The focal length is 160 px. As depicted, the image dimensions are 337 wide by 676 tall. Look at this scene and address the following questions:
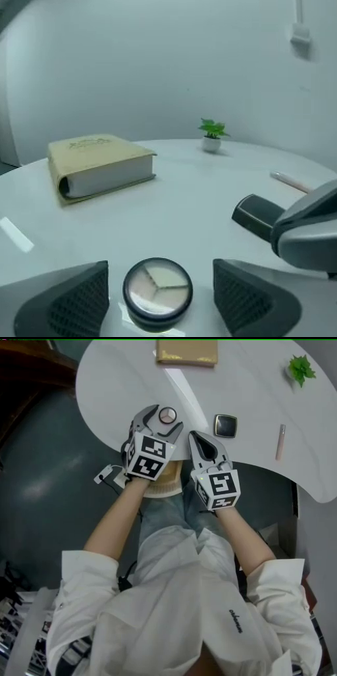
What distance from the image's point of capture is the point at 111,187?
228 mm

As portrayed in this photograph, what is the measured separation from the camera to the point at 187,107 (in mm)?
834

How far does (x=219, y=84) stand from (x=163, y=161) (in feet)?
2.011

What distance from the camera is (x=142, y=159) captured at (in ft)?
0.818

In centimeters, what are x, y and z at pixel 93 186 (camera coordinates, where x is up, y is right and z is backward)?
(-2.4, -10.5, -20.5)

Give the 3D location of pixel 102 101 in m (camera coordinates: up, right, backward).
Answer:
(0.480, -0.458, -1.006)

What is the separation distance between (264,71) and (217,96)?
0.874 feet

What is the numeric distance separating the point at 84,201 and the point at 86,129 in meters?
1.142

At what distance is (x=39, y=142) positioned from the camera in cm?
145.5

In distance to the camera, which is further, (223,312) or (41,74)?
(41,74)

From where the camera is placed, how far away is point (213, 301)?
96mm

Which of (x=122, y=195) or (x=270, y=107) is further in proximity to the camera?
(x=270, y=107)

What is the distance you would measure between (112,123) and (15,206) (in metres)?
0.962

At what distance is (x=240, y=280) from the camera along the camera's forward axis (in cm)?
6.0

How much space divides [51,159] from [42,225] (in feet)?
0.443

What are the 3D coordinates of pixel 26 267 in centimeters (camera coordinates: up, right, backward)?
(-9.0, -13.2, -9.6)

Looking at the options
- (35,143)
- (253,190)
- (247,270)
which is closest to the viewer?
(247,270)

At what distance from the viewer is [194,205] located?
215 mm

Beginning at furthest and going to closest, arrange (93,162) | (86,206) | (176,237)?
(93,162) → (86,206) → (176,237)

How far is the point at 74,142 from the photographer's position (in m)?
0.314

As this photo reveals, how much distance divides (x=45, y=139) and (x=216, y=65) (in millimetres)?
1694

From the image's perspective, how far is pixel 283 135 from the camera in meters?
0.702

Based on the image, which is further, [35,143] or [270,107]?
[35,143]
